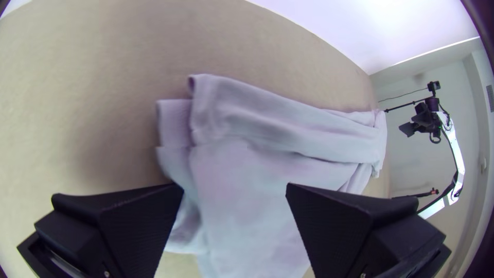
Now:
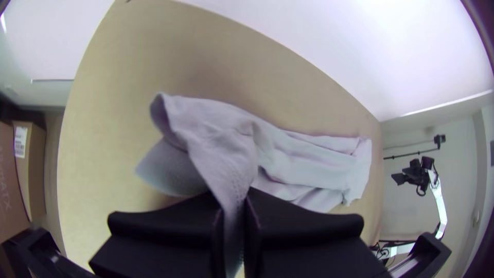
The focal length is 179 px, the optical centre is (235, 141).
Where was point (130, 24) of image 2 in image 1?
out of view
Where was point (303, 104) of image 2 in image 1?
[260, 71]
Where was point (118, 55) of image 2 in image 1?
out of view
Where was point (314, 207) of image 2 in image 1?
hidden
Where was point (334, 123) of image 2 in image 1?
[322, 90]
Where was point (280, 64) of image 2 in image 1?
[202, 12]
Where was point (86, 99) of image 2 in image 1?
out of view
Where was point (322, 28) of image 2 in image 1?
out of view
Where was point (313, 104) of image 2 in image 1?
[280, 67]
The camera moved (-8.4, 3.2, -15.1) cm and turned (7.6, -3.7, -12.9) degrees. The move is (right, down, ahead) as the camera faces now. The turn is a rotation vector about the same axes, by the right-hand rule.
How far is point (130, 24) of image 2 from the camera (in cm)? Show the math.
Match in image 1: out of view, so can't triangulate
Depth by eye ≈ 17.1 cm
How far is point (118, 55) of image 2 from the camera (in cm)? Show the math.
Match in image 1: out of view, so can't triangulate
Depth by eye ≈ 16.2 cm
